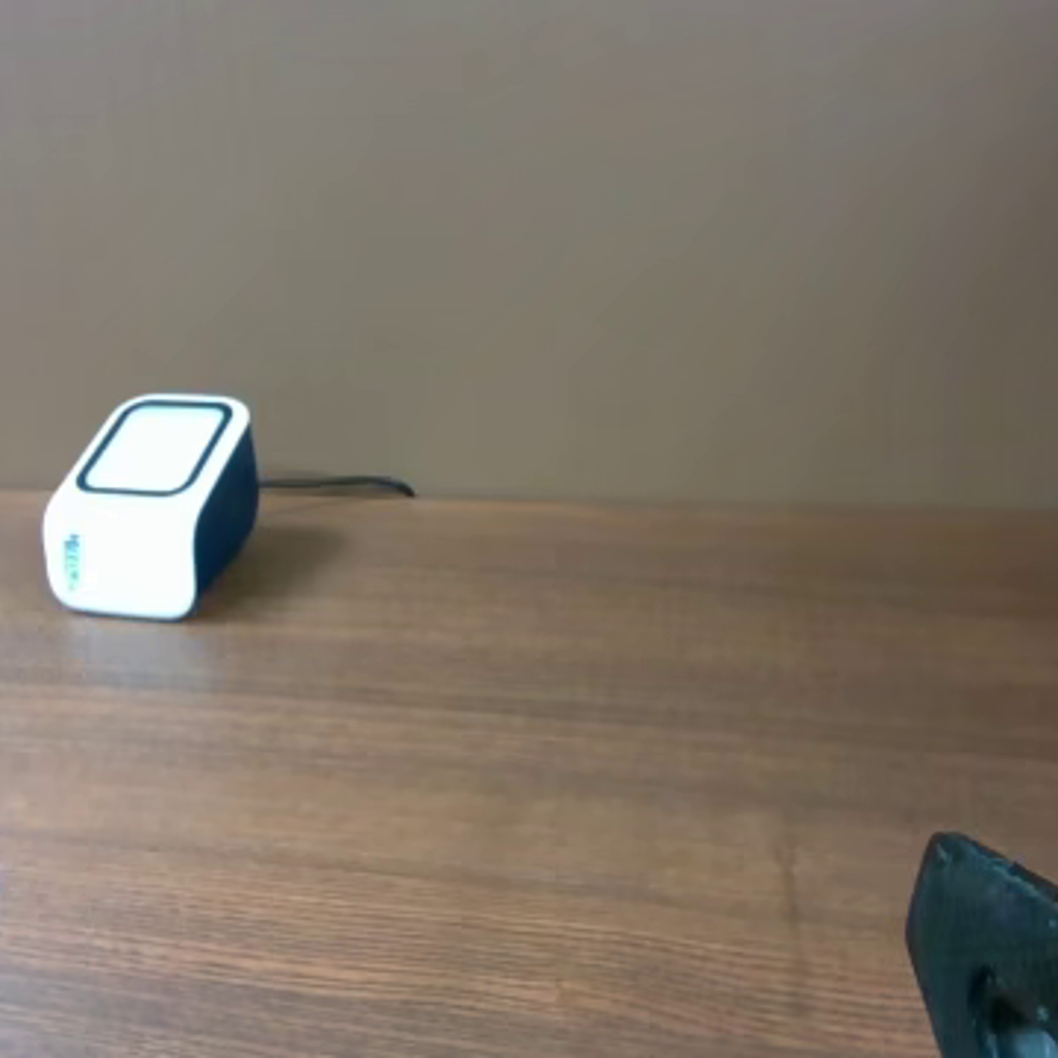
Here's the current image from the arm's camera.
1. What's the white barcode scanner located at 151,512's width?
113mm
